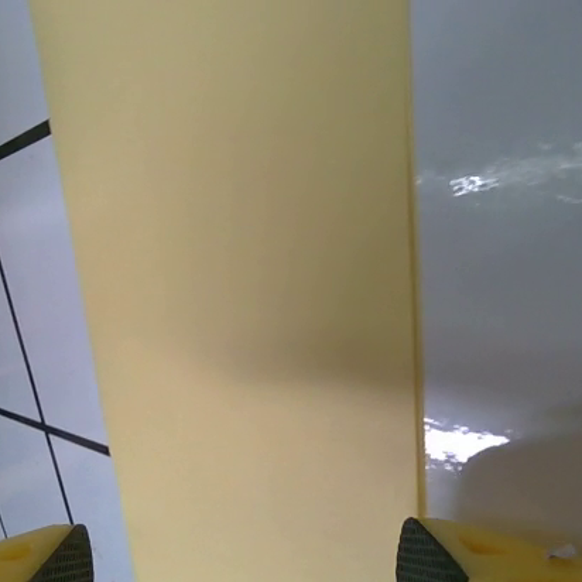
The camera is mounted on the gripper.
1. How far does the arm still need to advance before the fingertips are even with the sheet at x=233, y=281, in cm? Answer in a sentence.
That'd be 4.4 centimetres.
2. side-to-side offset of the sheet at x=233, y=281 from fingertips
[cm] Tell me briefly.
Estimate: 0.2 centimetres to the left.
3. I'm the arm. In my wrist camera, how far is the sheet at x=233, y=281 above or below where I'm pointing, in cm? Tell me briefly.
Should be 3.2 centimetres up.
